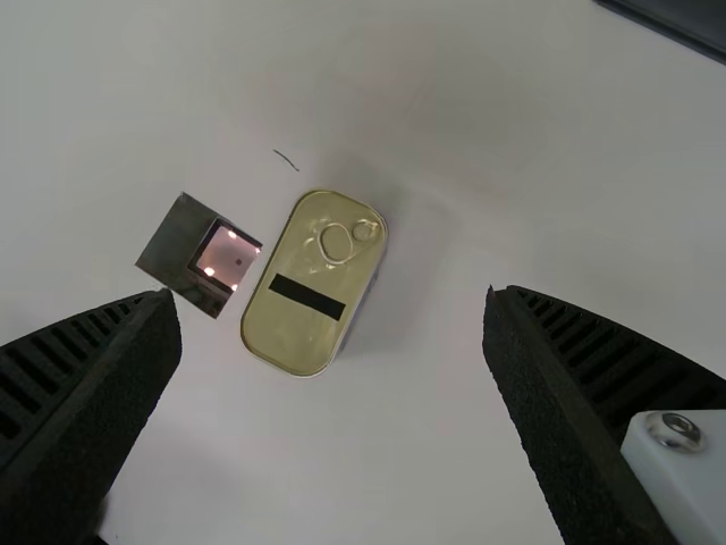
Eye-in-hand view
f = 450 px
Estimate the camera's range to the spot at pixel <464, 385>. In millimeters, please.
277
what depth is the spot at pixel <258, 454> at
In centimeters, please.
28.7
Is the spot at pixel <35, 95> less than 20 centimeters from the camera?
No.
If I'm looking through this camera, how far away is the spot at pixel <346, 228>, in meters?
0.247
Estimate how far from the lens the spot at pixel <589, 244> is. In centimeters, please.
27.6
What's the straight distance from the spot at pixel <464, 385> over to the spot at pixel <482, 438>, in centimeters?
3.4
